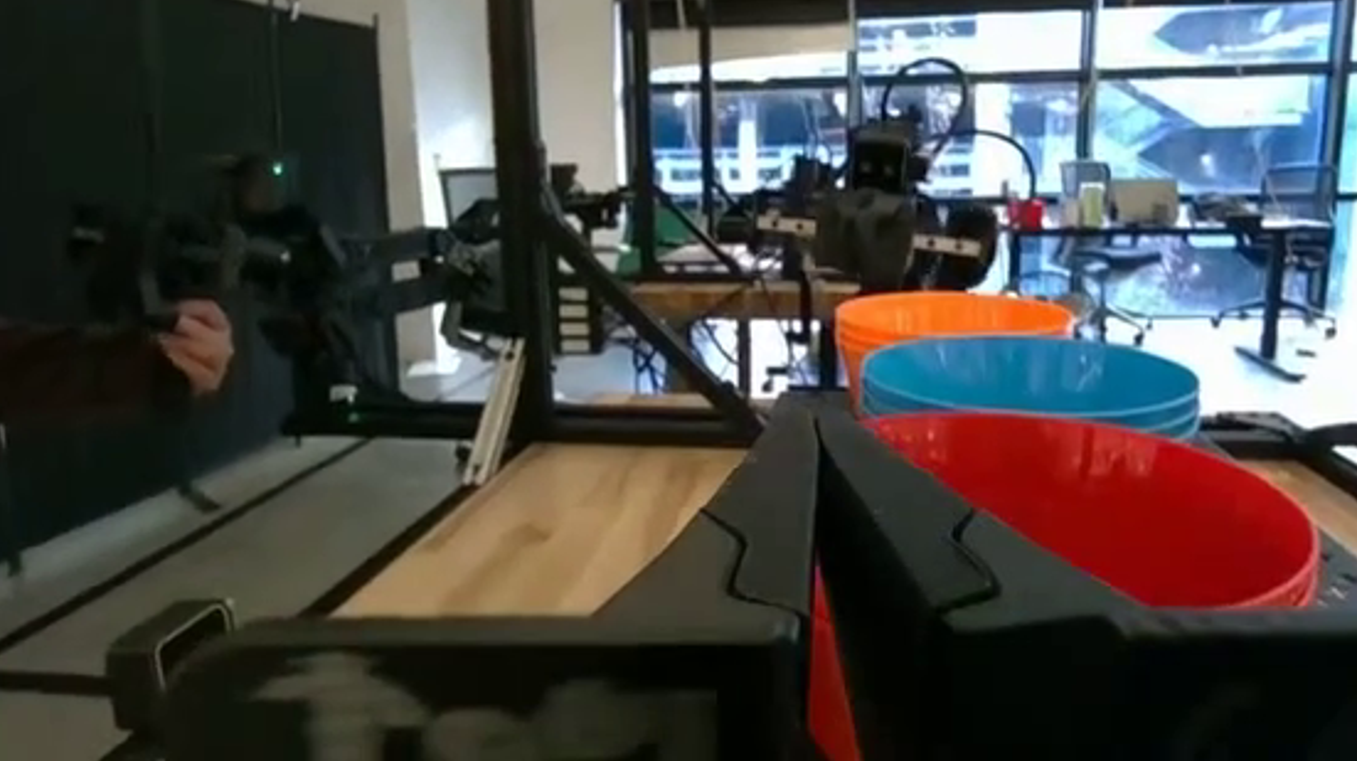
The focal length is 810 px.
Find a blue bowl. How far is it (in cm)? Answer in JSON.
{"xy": [988, 373], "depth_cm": 33.7}
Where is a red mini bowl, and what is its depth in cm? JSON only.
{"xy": [1158, 515], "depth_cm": 21.0}
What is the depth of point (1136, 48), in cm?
471.3
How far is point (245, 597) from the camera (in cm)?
213.3
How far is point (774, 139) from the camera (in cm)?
489.4
